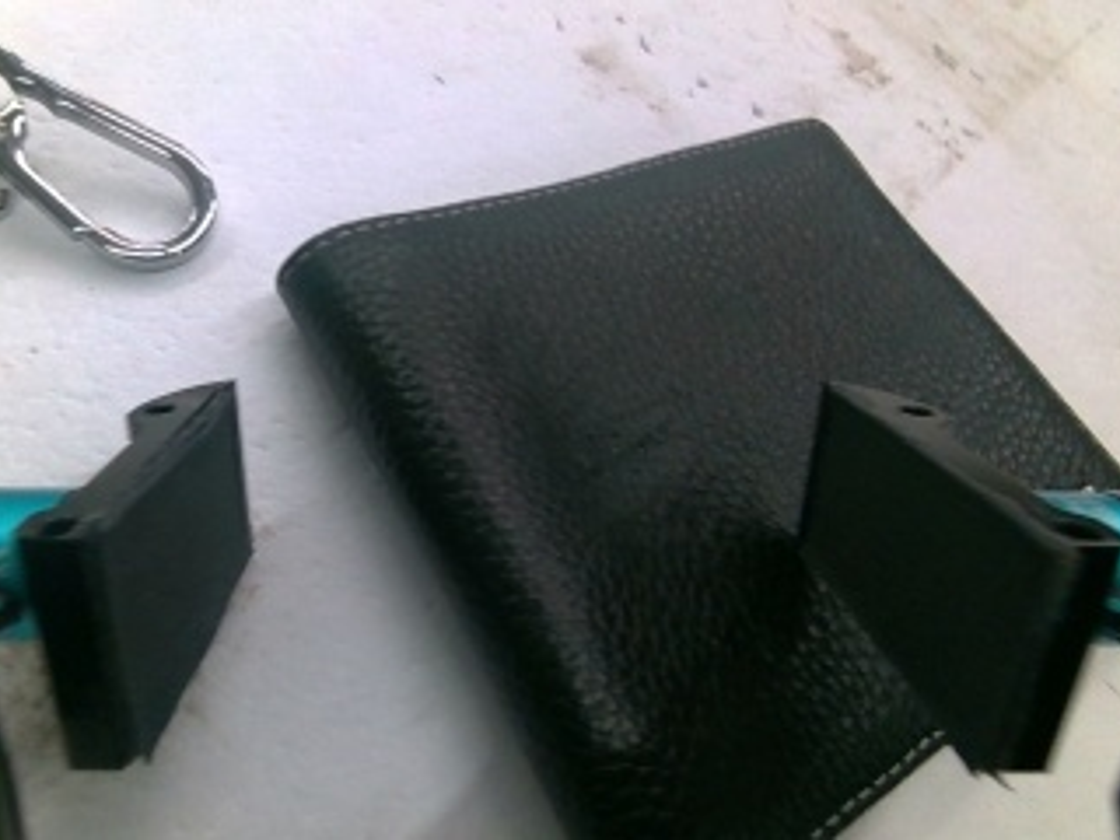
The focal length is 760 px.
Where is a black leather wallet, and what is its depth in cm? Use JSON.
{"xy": [586, 334], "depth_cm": 11.5}
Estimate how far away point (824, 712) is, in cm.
9.8
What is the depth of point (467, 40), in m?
0.16
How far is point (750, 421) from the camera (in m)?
0.12
